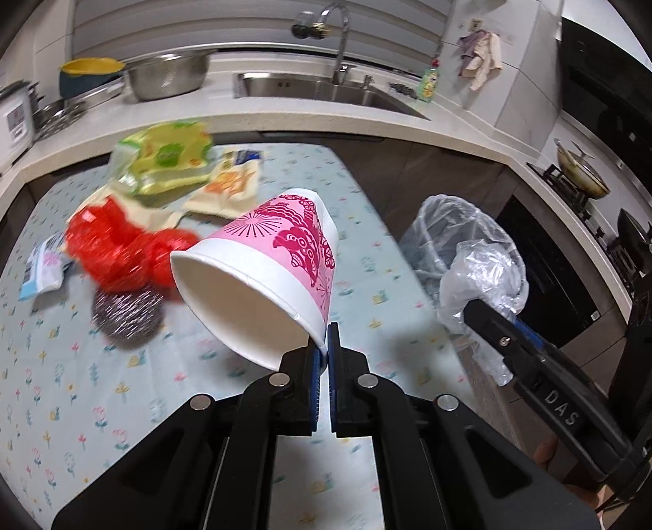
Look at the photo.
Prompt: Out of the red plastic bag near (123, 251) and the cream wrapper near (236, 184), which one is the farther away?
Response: The cream wrapper.

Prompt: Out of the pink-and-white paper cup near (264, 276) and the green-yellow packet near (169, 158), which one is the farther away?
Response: The green-yellow packet.

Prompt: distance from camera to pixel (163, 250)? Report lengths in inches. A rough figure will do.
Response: 8 inches.

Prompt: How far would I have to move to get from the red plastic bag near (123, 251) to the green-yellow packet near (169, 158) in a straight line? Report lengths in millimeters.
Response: 201 millimeters.

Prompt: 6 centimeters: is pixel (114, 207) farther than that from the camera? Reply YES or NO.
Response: YES.

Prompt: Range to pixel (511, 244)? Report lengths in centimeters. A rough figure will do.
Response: 41 centimeters.

